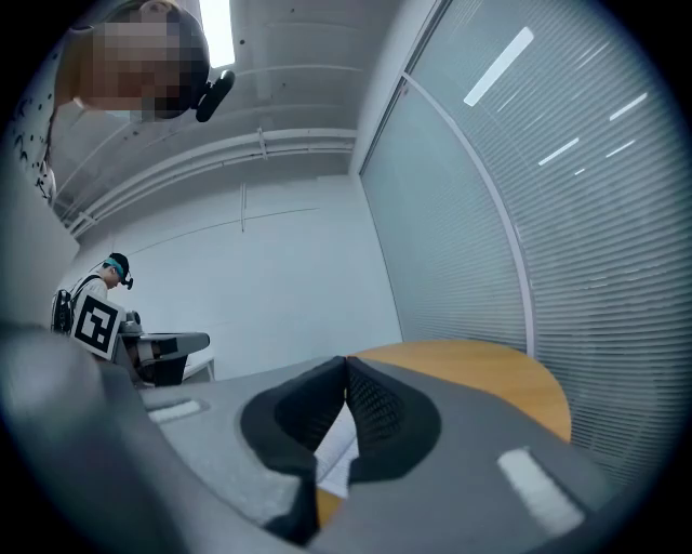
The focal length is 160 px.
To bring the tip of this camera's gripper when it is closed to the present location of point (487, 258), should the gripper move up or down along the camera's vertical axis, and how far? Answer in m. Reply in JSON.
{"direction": "up", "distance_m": 0.129}

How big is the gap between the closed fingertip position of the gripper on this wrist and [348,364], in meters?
0.011

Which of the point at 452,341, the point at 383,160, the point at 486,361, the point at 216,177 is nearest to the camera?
the point at 486,361

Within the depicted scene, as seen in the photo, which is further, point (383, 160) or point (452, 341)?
point (383, 160)

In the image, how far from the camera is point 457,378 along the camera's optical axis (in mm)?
437

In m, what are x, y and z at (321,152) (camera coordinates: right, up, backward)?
(-0.307, 1.459, -1.664)

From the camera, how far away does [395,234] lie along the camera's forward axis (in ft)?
4.318

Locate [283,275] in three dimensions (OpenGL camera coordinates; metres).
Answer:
(-0.636, -0.005, -1.569)

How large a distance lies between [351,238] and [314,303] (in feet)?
2.665

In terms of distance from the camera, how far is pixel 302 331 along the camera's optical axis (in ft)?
4.833

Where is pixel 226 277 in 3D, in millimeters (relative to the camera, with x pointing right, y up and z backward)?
(-1238, -28, -1452)

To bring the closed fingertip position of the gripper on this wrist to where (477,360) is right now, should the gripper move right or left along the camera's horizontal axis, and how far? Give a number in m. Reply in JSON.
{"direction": "right", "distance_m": 0.507}

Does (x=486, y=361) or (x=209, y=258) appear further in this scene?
(x=209, y=258)

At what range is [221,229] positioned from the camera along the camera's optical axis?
5.057ft

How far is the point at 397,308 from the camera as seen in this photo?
1.471m

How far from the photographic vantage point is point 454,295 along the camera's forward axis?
829 millimetres

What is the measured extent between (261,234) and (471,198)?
182.7 centimetres

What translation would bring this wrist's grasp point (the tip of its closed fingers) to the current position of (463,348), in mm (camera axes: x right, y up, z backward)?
(544, -291, -521)

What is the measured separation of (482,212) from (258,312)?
5.944ft

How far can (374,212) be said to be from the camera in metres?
1.596

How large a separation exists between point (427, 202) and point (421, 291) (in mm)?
606

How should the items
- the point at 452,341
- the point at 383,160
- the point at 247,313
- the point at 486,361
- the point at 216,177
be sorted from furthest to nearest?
1. the point at 216,177
2. the point at 247,313
3. the point at 383,160
4. the point at 452,341
5. the point at 486,361

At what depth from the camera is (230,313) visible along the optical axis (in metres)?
1.386

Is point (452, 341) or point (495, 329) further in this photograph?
point (452, 341)

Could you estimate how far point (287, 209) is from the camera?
1.756m

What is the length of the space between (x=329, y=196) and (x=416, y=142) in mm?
1260

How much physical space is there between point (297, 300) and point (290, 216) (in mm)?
940
